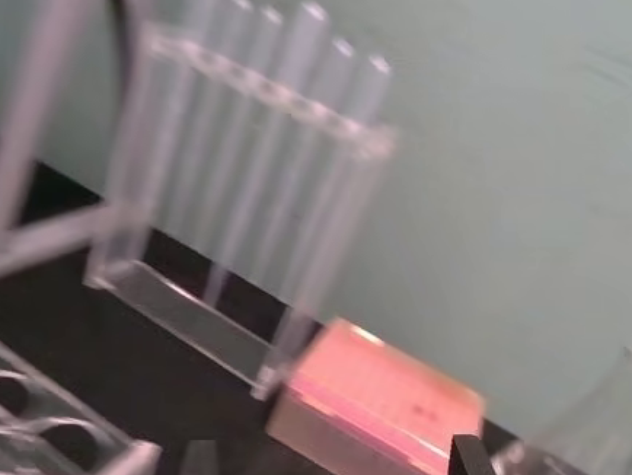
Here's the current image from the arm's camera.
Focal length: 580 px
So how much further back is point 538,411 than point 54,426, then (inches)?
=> 18.9 inches
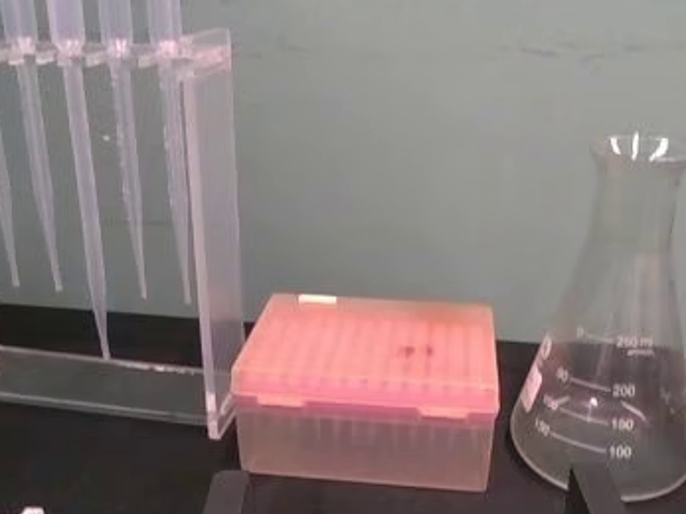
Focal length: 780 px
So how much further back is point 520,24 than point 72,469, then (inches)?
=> 13.1 inches
